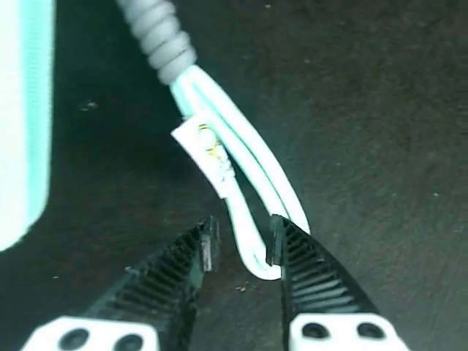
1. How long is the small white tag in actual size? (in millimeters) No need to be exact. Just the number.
30
